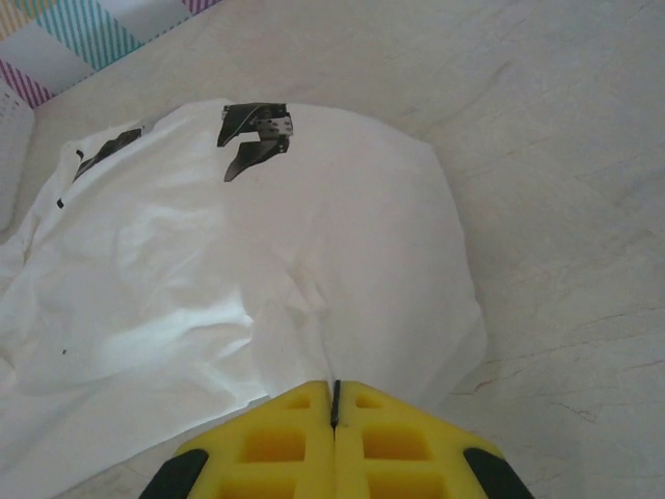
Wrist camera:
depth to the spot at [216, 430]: 7.0 cm
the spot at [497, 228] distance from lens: 25.6 cm
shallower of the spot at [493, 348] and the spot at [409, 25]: the spot at [493, 348]
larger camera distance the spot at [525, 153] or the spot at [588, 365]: the spot at [525, 153]
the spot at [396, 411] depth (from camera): 7.5 cm
